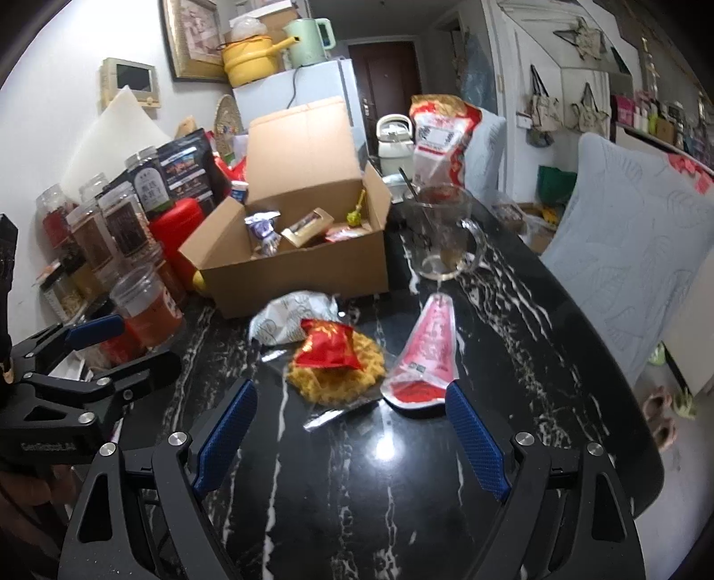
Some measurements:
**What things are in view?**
An open cardboard box, snack packets, a glass pitcher, spice jars, a yellow kettle, covered chairs and hanging bags are in view.

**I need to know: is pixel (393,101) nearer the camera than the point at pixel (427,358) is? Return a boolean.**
False

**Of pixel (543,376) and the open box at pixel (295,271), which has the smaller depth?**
The nearer one is pixel (543,376).

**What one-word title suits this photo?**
Snacks

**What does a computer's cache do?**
It keeps frequently used data close at hand so that it can be accessed faster.

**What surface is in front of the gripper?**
A shiny, dark table with white veins

